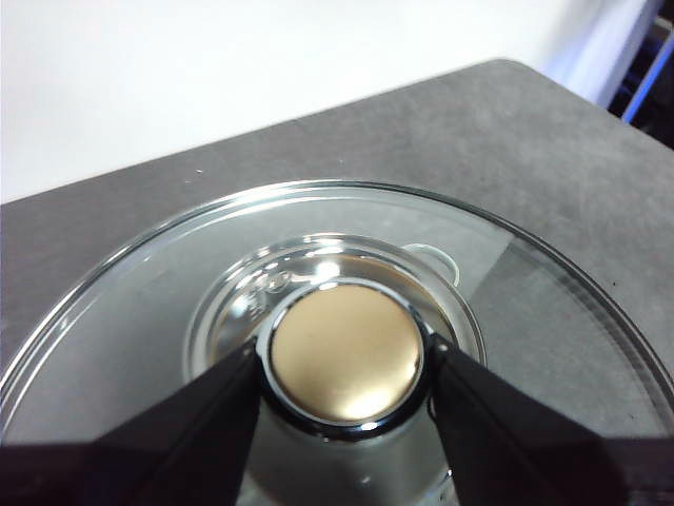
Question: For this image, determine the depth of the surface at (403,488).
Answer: Around 14.6cm.

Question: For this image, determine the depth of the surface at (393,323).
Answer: Around 11.5cm.

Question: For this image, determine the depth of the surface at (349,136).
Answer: Around 83.3cm.

